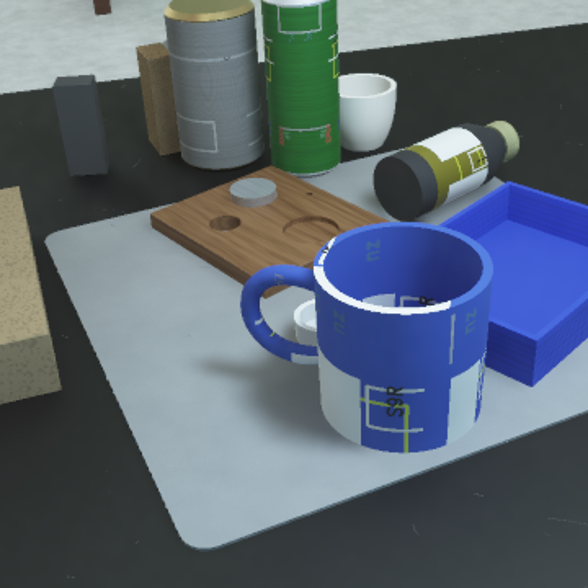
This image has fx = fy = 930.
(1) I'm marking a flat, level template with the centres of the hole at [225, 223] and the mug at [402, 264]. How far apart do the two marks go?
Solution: 8.0 inches.
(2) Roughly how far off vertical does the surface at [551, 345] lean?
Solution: 0 degrees.
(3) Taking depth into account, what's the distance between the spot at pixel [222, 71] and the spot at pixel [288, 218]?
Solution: 5.1 inches.
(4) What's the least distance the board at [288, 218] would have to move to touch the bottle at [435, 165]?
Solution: 0.7 inches.
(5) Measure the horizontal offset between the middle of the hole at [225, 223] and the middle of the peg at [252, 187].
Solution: 1.6 inches.
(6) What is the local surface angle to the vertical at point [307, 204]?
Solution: 90 degrees.
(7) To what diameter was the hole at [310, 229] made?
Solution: 1.5 inches.
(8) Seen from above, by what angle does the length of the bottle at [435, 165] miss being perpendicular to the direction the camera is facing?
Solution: 41 degrees.
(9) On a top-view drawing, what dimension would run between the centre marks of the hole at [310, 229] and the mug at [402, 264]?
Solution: 6.6 inches.
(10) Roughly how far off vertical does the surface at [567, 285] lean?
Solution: 90 degrees.
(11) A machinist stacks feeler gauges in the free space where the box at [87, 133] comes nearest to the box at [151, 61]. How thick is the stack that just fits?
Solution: 1.6 inches.
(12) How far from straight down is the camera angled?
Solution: 57 degrees.
